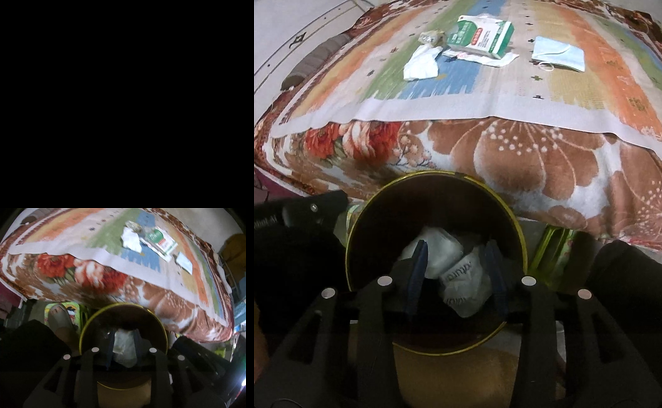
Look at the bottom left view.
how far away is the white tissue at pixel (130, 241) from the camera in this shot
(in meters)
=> 0.225m
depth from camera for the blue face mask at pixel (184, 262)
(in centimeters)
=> 29.1cm
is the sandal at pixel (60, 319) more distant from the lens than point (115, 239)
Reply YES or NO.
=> YES
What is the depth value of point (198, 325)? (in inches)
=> 11.3in
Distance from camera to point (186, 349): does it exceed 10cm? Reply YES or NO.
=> YES
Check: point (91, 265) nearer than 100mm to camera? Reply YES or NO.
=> NO
